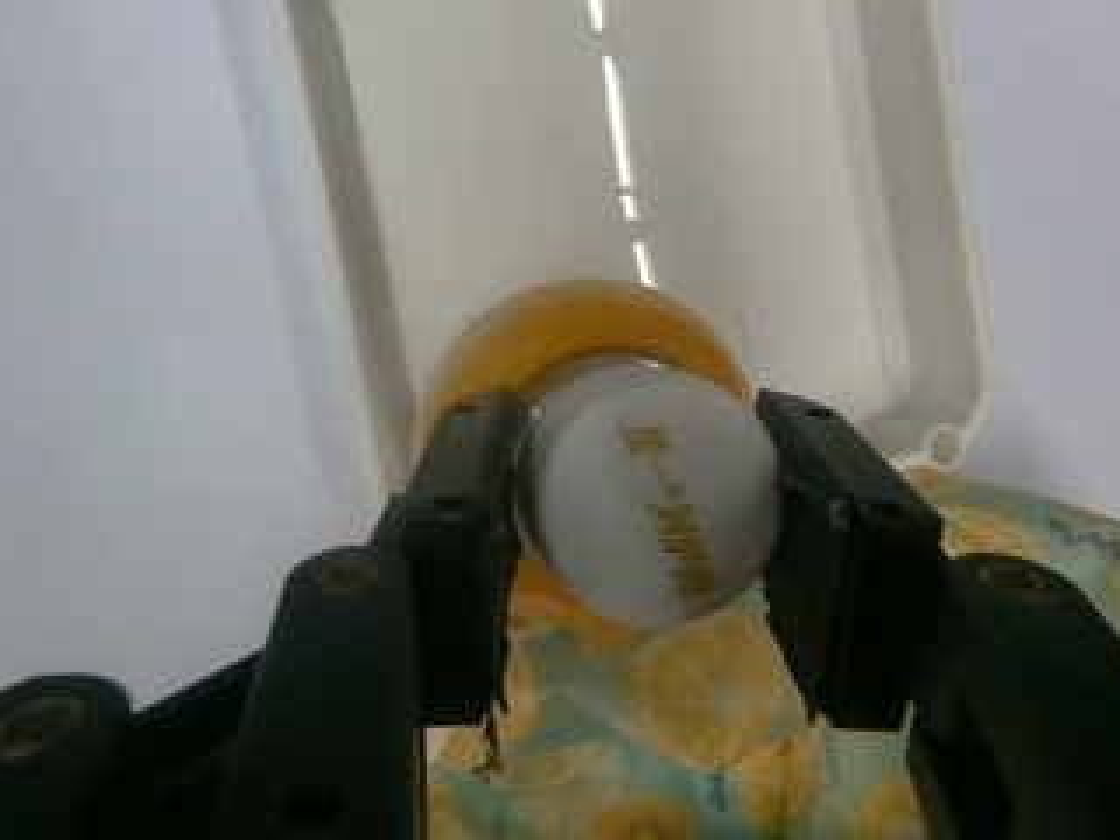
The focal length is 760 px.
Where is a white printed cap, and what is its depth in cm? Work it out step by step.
Position in the image: (652, 502)
Edges: (651, 362), (651, 624)
Span in pixels = 624 − 362 = 262 px
Real span ≈ 3.2 cm
Depth = focal length × real span ÷ span in pixels = 760 × 3.2 ÷ 262 = 9.3 cm
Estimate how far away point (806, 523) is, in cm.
8.5
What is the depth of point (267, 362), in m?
0.242
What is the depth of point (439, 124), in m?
0.249
